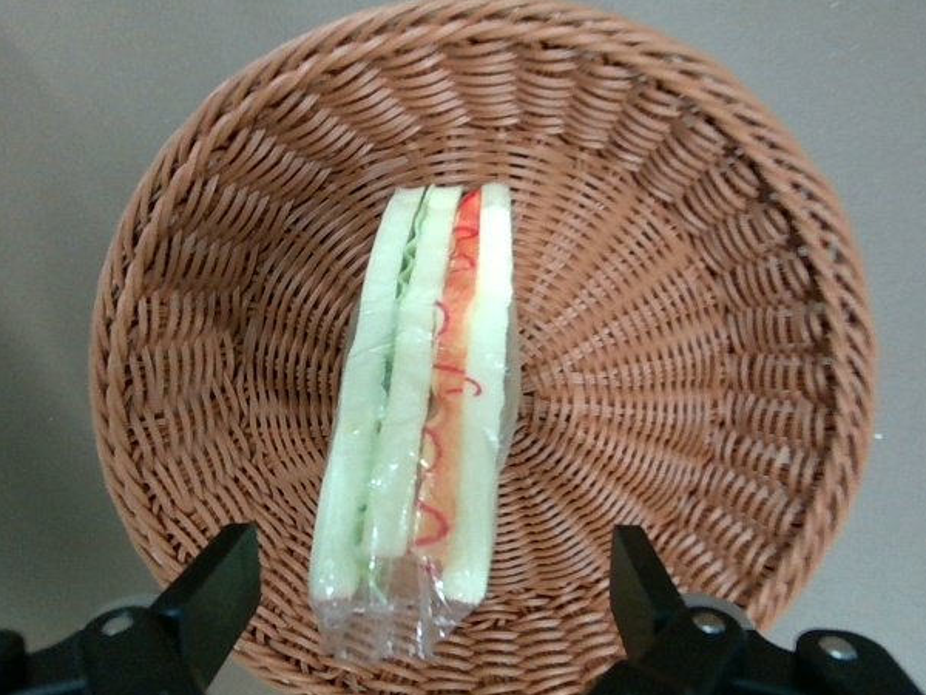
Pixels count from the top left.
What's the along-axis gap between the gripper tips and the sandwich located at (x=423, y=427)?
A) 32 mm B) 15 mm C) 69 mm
B) 15 mm
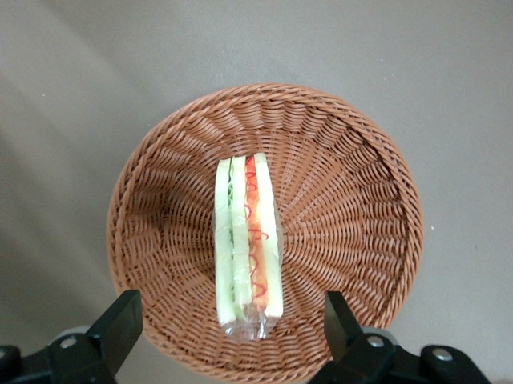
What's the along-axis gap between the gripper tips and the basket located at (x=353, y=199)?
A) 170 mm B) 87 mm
A) 170 mm
